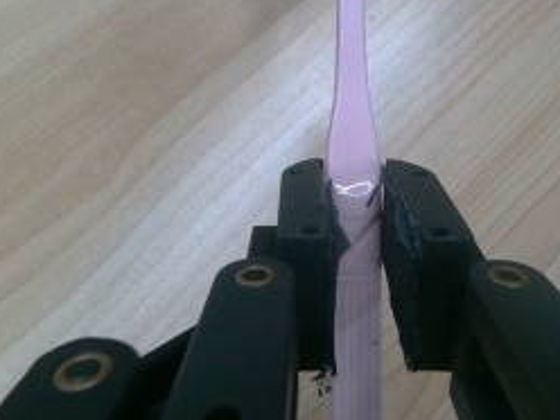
Query: Can you tell if the pink toothbrush near x=353, y=109 is more than 6 in away from the camera? (Y/N)
Result: N.
Query: What's the depth to the surface at x=484, y=197?
Result: 7.0 in.
Query: the camera and the surface at x=186, y=186 less than 3.5 in apart? (Y/N)
Result: N.
